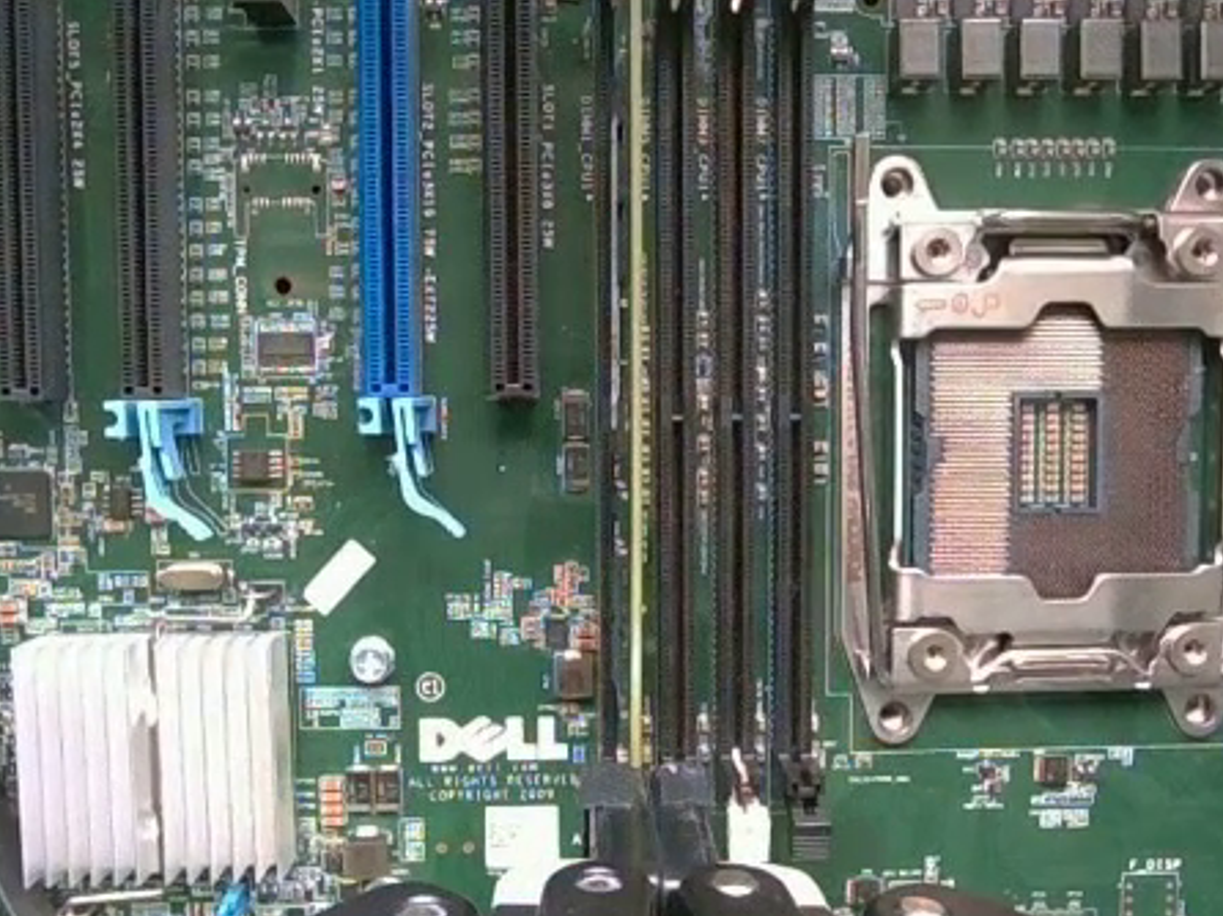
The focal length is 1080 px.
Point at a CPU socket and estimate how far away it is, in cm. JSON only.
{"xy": [1057, 418], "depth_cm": 19.0}
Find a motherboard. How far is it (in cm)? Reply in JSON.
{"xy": [599, 275], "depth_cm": 18.8}
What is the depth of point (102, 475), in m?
0.19
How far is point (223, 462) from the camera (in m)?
0.19
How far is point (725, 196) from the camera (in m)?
0.19
